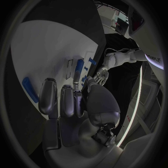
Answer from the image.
which of pixel (44,78) and pixel (69,52) does the camera see from farther away
Answer: Pixel (69,52).
Which is nearer in depth, pixel (87,49) or pixel (67,40)?
Answer: Pixel (67,40).
What depth would a depth sensor at the camera report for pixel (109,46)?
Answer: About 997 mm.
